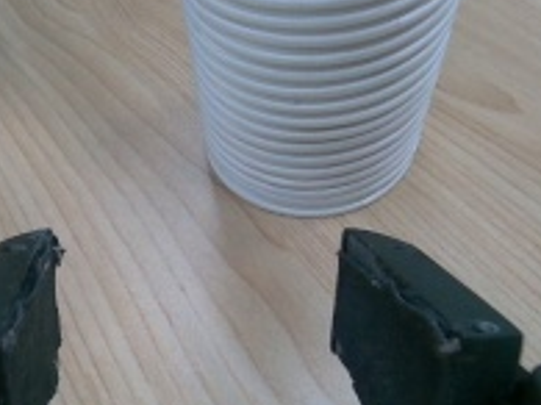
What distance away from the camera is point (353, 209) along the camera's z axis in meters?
0.202

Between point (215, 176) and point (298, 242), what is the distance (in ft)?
0.127

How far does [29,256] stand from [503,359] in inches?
2.52

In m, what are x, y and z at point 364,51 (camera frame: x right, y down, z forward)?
(0.021, -0.035, 0.148)

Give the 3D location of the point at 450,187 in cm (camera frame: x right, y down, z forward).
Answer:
(5.6, -0.4, 20.7)

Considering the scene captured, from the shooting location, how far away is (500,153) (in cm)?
21.4

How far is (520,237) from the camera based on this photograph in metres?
0.197

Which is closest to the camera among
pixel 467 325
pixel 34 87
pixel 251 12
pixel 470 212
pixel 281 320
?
pixel 467 325

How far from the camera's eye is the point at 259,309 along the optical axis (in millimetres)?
183

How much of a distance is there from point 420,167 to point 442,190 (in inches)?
0.42

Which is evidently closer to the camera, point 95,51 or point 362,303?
point 362,303

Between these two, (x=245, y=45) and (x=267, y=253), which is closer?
(x=245, y=45)

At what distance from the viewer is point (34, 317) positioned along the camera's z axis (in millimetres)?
78

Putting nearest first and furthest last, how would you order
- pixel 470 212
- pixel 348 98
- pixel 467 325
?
pixel 467 325, pixel 348 98, pixel 470 212

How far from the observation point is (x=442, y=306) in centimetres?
7.9

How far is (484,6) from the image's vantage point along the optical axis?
0.839ft

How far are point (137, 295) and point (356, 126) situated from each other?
0.270ft

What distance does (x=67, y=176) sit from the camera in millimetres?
215

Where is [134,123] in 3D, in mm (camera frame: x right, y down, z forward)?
(-52, -30, 228)

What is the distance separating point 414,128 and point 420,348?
123mm

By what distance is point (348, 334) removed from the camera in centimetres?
9.8

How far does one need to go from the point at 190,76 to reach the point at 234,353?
117 millimetres

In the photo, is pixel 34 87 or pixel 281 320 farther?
pixel 34 87
